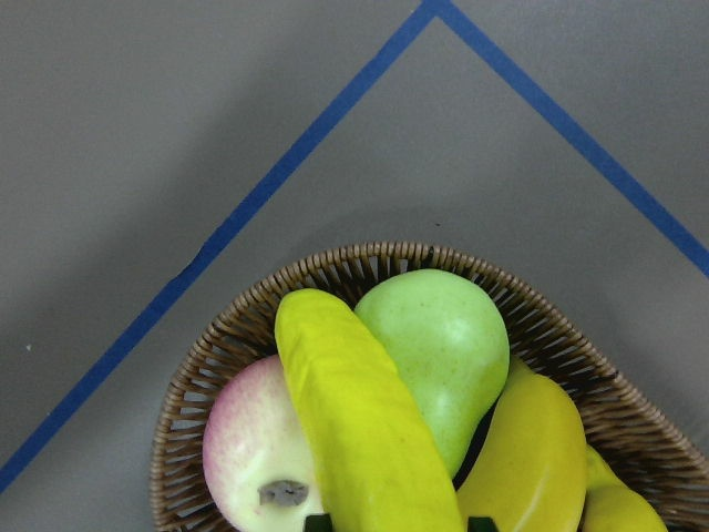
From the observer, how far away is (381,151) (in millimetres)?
279

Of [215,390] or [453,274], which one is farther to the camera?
[215,390]

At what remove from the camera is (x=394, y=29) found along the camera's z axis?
0.274 meters

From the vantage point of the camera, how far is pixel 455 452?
8.22 inches

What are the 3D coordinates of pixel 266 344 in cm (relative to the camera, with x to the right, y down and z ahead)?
(-4.6, 4.2, 26.7)

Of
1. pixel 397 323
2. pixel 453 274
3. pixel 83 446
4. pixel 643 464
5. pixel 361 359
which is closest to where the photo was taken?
pixel 361 359

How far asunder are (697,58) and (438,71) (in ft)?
0.450

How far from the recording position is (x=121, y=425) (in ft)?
0.963

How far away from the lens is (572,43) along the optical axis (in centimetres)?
27.1

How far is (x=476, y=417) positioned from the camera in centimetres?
21.5

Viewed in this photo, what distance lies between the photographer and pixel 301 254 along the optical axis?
28.4 cm

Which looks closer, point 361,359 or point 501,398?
point 361,359

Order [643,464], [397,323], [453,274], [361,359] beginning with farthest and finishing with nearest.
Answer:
[643,464], [453,274], [397,323], [361,359]

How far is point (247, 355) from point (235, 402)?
0.146 ft

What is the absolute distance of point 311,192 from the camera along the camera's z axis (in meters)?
0.281

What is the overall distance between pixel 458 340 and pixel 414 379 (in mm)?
24

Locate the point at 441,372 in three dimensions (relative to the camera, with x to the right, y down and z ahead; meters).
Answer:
(0.035, 0.044, 0.206)

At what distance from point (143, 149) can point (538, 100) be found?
0.217m

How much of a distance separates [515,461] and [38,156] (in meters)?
0.289

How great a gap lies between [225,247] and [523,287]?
6.26 inches

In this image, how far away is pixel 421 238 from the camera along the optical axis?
0.281 meters

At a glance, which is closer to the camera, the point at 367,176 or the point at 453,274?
the point at 453,274

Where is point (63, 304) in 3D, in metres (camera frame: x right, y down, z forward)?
(-0.165, 0.023, 0.290)
